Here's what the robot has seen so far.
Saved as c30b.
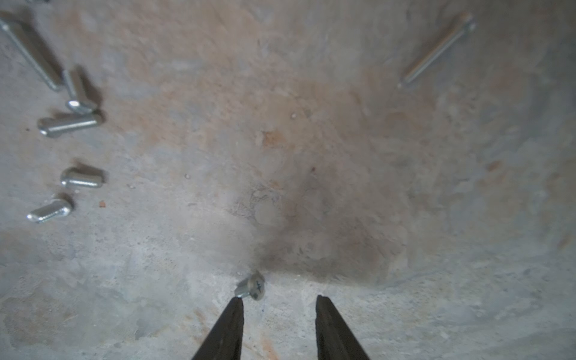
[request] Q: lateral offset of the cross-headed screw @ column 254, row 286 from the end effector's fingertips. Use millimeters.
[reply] Around 14 millimetres to the left.
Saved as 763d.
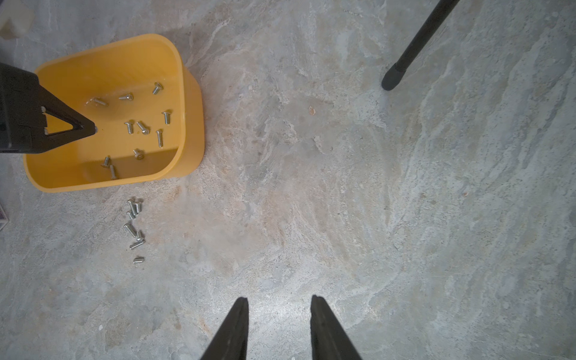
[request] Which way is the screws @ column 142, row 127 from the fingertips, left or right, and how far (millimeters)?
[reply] For the screws @ column 142, row 127: 213 millimetres to the left.
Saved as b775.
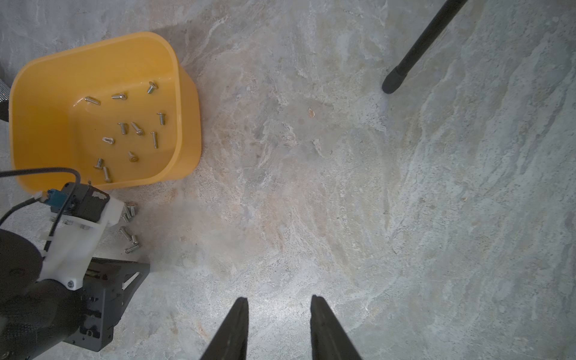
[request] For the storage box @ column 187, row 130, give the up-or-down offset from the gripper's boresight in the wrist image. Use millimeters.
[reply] Estimate: 41 millimetres up.
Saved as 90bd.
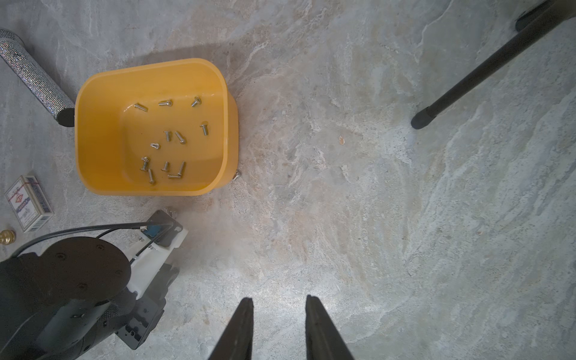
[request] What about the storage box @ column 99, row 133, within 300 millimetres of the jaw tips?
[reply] No.
